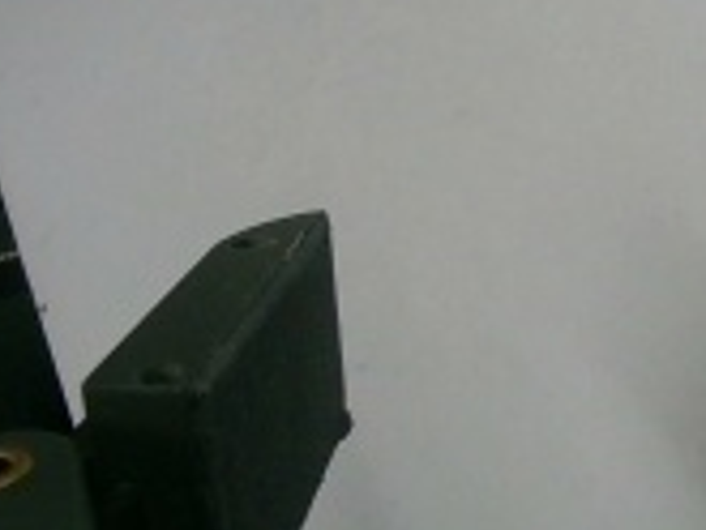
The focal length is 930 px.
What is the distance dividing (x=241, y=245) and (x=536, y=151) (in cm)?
10.3

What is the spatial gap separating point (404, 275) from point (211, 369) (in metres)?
0.115

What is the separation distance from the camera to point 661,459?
14.4cm

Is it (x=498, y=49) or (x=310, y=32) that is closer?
(x=498, y=49)

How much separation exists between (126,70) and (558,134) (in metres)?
0.131

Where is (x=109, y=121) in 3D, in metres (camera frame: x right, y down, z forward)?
(-0.060, -0.037, 0.261)

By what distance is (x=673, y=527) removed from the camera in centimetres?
13.7

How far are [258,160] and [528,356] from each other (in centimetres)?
9.0

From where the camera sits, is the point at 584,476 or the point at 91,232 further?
the point at 91,232

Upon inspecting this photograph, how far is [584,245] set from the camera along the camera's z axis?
0.566ft

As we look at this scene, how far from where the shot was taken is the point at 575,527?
14.5 centimetres

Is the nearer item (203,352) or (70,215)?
(203,352)

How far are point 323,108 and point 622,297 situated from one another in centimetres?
9.3

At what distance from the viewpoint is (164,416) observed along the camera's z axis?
2.89 inches

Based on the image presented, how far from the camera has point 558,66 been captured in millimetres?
200

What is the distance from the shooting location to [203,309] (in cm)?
8.7

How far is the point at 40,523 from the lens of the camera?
0.226 feet

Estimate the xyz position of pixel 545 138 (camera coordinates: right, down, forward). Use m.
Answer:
(0.040, -0.026, 0.191)

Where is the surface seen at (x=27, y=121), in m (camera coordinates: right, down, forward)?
(-0.084, -0.038, 0.276)

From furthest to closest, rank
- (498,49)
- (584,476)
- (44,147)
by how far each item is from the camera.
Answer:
(44,147)
(498,49)
(584,476)

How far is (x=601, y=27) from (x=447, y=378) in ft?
0.285

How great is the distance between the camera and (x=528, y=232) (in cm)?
18.0

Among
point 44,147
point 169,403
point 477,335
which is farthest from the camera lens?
point 44,147
